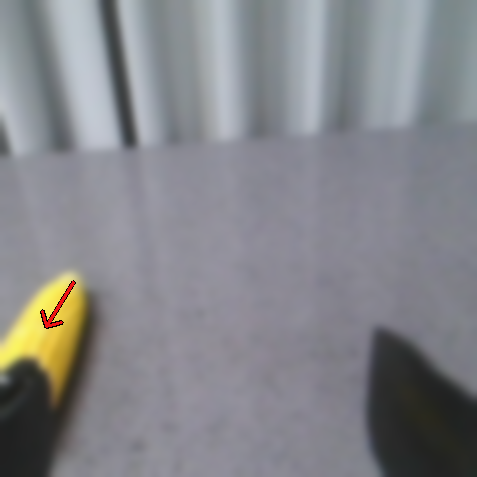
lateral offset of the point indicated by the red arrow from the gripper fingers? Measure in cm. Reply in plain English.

Maybe 11.3 centimetres left.

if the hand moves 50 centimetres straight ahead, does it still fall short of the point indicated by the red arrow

No.

